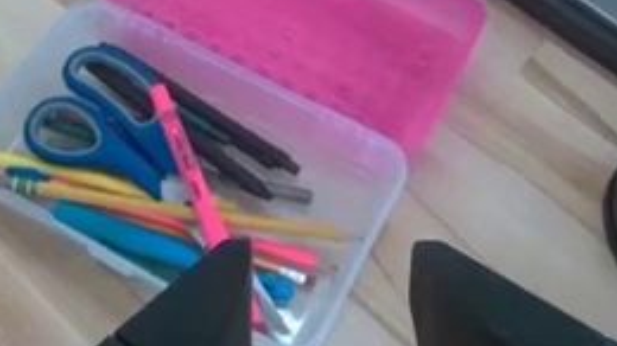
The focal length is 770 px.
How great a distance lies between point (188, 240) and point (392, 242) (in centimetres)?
11.5

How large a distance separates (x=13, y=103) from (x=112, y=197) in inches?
3.20

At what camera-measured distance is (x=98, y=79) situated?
43.1cm

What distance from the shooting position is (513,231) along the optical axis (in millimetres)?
453

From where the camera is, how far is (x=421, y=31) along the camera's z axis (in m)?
0.51

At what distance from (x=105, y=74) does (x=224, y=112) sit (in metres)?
0.07

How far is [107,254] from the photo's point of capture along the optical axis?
38.9cm

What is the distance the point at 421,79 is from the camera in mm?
491

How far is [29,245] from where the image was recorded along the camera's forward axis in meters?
0.40

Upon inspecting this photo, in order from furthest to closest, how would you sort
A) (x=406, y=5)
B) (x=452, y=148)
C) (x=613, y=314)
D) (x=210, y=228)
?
(x=406, y=5)
(x=452, y=148)
(x=613, y=314)
(x=210, y=228)

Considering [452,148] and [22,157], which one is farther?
[452,148]

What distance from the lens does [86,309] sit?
393 millimetres

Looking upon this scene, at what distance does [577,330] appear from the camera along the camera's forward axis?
0.08 metres

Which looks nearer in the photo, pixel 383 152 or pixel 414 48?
pixel 383 152

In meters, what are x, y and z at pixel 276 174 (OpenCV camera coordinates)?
(-0.019, 0.000, 0.439)

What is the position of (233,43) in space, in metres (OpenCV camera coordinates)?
(-0.048, -0.082, 0.484)

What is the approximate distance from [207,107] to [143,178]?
2.43 inches

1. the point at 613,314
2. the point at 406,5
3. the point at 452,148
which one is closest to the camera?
the point at 613,314

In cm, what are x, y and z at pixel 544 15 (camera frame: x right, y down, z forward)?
(16.1, -10.8, 53.3)

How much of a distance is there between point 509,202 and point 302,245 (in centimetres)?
13.0

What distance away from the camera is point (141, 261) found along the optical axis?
39.9cm

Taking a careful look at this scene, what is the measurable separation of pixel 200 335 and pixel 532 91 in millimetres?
463
